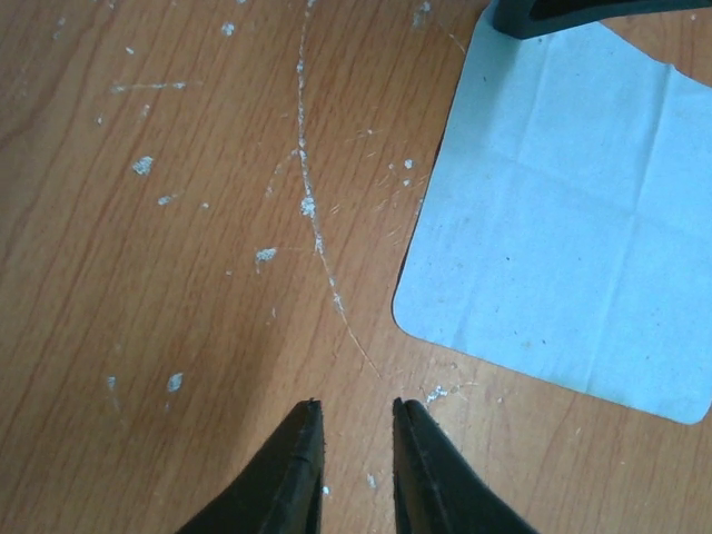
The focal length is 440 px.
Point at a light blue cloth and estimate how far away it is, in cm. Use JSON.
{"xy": [560, 260], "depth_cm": 16.2}
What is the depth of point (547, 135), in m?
0.162
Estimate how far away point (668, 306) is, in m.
0.171
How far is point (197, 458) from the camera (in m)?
0.135
